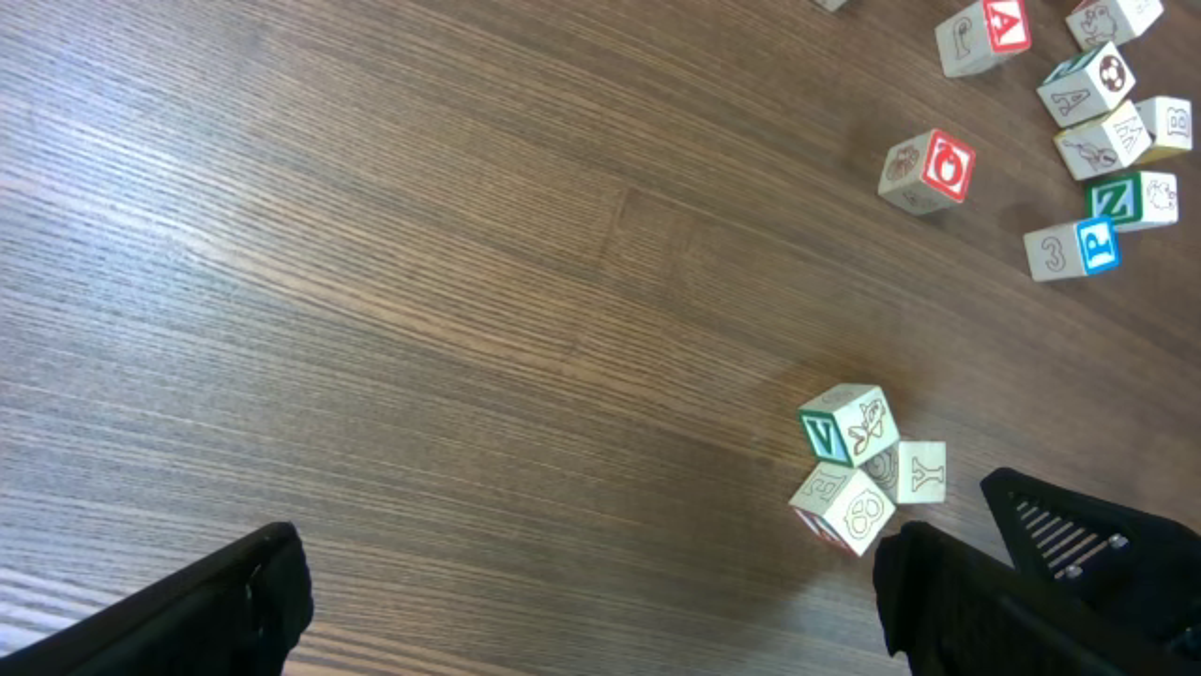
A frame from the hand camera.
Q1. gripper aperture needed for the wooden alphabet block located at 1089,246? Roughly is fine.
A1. 1 inch

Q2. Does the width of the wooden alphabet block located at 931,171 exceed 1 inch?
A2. Yes

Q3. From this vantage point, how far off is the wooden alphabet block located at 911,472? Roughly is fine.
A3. 12 inches

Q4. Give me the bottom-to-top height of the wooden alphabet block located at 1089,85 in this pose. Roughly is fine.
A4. 1 inch

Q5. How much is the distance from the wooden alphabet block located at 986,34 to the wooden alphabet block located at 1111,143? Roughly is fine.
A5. 4 inches

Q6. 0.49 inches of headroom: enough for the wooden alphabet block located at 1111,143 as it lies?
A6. No

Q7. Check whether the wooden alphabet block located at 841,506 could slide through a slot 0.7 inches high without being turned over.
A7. No

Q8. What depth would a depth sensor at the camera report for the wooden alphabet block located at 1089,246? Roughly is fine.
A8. 13 inches

